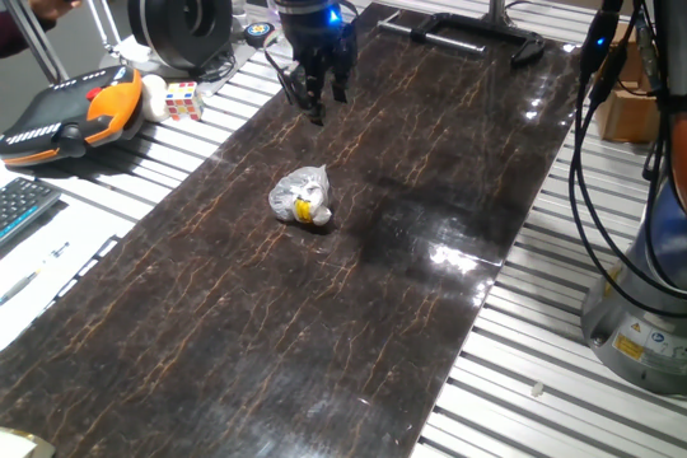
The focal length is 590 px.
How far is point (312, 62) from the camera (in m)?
0.746
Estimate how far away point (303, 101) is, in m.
0.756
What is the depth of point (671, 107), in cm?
50.0
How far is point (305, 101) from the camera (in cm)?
76.2
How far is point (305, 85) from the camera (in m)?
0.767
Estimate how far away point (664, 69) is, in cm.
50.1
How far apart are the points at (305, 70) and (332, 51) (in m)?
0.045
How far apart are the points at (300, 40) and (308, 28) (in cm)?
2.0
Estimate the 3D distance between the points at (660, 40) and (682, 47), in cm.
3.2
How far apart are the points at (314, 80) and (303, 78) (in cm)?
2.5
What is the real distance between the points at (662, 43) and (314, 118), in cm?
45.8
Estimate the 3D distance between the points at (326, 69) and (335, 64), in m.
0.027
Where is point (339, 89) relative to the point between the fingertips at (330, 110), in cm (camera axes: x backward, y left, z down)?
-0.9, -1.2, -3.1
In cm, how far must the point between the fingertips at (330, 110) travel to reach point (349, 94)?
3.6
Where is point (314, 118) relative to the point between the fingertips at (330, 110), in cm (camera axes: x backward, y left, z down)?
3.3, 1.7, 1.9
